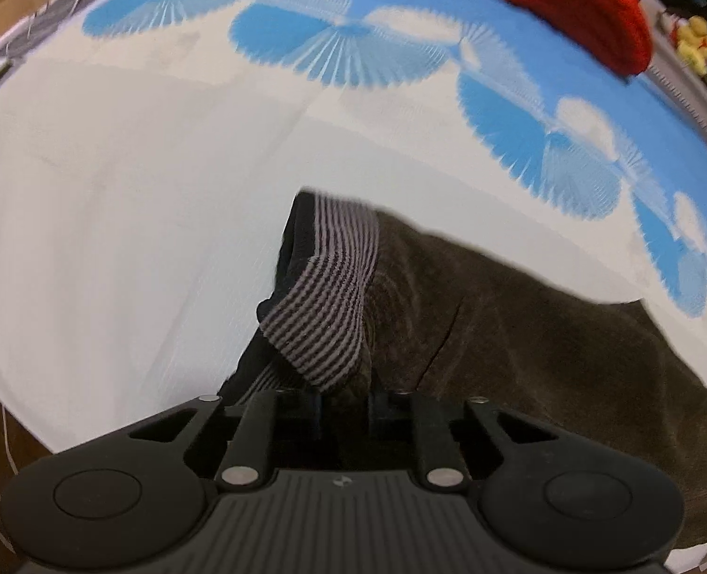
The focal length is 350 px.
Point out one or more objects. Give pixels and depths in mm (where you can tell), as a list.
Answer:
- red garment [584, 13]
- bedsheet [134, 201]: 229 mm

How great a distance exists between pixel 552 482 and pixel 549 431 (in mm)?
24

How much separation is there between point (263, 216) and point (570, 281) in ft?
0.924

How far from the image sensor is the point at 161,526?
41 millimetres

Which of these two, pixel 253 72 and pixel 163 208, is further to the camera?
pixel 253 72

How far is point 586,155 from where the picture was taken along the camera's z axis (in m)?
0.370

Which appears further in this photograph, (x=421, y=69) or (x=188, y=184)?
(x=421, y=69)

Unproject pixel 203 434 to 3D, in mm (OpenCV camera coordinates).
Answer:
(-37, 36, 75)

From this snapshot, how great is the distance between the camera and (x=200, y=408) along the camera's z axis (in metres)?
0.087

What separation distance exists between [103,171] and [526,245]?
1.240 ft

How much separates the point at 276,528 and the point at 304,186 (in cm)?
24.7

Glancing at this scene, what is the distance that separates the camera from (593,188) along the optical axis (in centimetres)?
35.1

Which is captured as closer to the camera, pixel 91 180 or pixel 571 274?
pixel 91 180

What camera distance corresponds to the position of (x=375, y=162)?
0.283m

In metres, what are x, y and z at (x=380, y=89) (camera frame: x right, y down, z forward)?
(0.028, -0.202, 0.317)

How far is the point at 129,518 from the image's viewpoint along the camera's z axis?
0.134 feet

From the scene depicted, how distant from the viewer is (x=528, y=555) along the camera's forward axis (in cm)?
3.7

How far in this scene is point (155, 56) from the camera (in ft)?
0.922
